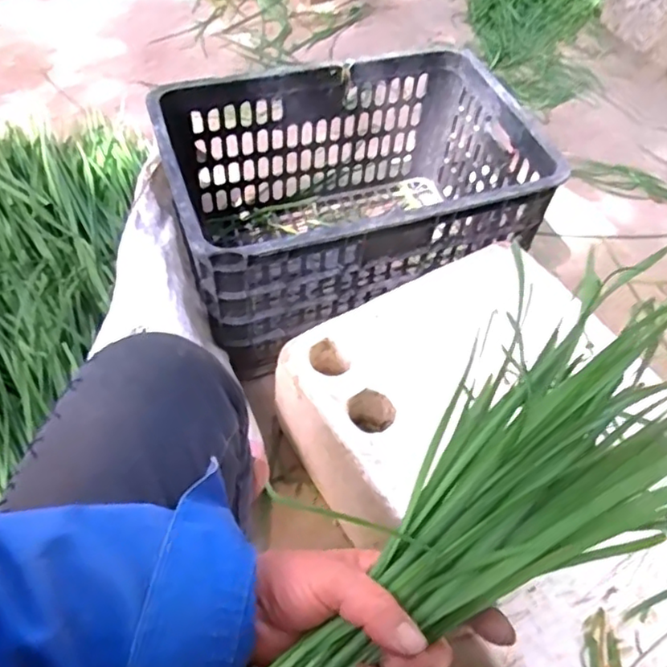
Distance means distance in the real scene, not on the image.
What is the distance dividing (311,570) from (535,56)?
140.6 cm

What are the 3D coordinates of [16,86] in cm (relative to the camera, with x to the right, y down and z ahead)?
(-65.0, -50.6, 126.8)

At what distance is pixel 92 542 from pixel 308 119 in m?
0.768

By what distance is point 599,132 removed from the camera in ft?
4.086

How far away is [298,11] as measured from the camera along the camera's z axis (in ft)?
4.844

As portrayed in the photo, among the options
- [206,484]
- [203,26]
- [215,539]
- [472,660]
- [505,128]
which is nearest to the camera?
[215,539]

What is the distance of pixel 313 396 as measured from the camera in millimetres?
662

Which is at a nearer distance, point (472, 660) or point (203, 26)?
point (472, 660)

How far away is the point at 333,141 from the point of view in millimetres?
1004

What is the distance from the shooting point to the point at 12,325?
74.6cm

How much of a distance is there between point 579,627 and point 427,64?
784mm

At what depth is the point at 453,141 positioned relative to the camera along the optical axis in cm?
104.9

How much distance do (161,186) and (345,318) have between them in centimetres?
32.4

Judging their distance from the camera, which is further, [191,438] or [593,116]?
[593,116]

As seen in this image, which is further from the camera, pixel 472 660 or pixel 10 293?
pixel 10 293

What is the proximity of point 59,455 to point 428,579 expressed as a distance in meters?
0.247

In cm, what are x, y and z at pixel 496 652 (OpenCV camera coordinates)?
(14.1, 27.6, 53.4)

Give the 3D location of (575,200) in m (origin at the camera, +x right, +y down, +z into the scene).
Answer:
(0.440, -0.242, 1.124)

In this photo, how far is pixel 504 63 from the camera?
1.381 m

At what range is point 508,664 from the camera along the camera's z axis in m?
0.529

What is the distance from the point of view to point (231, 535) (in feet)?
1.136

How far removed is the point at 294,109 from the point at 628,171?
678 mm

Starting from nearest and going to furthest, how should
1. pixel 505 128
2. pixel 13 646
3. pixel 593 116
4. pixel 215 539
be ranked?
1. pixel 13 646
2. pixel 215 539
3. pixel 505 128
4. pixel 593 116
